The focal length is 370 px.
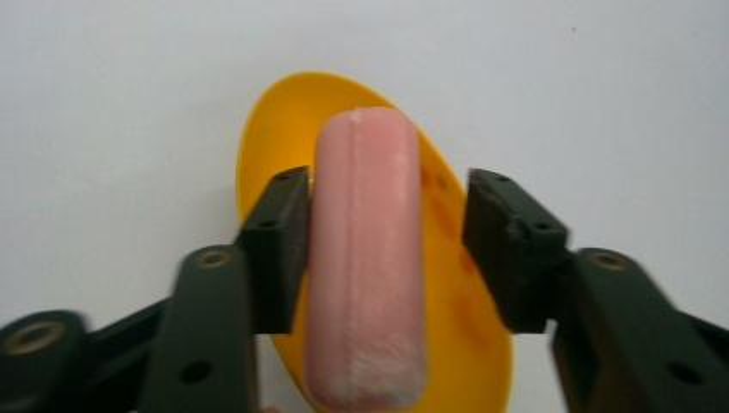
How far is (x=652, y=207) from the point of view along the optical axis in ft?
0.67

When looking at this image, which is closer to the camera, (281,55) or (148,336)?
(148,336)

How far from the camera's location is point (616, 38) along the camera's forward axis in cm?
24.3

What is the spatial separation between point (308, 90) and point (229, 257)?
0.08m

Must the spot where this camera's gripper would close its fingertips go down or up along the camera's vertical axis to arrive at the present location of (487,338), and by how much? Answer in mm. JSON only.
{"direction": "down", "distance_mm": 45}

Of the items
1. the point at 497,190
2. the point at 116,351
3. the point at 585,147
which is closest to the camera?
the point at 116,351

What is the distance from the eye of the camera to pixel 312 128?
0.14m

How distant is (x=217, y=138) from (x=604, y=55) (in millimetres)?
239

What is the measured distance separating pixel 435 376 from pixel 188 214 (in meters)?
0.12

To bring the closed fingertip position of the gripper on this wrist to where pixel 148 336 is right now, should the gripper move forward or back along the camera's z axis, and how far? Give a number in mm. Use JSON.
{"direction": "back", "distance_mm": 42}

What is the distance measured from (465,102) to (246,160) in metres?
0.14

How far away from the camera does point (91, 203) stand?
0.500ft

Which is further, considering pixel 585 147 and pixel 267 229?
pixel 585 147

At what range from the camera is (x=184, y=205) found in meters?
0.16

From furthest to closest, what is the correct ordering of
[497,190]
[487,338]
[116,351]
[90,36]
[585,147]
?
[585,147] > [90,36] > [487,338] > [497,190] > [116,351]

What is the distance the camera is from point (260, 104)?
12.2 cm

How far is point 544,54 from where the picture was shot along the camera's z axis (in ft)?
0.74

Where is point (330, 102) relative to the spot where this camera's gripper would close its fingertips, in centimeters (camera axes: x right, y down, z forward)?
(-1.7, -3.3, 2.7)

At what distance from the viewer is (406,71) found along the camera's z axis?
204 mm

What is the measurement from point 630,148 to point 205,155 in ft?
0.76

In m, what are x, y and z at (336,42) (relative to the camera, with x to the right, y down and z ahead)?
(-0.016, -0.089, 0.202)

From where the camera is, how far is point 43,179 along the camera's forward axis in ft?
0.50

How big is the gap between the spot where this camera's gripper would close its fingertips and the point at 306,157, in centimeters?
4.3

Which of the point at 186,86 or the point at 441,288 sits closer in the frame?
the point at 441,288

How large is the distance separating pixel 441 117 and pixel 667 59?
0.17 meters

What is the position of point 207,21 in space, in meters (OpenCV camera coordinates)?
(-0.081, -0.095, 0.191)

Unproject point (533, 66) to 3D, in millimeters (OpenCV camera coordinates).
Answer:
(101, -84, 222)
